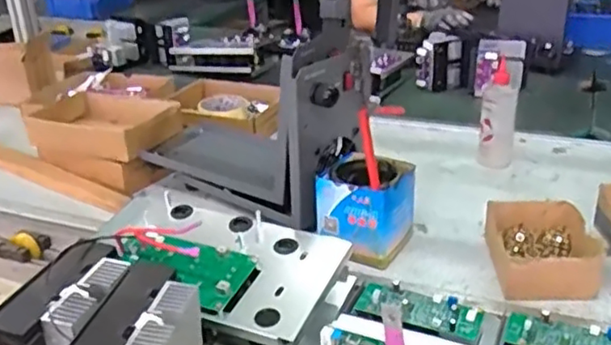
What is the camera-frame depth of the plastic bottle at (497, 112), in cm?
99.1
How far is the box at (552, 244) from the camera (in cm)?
73.5
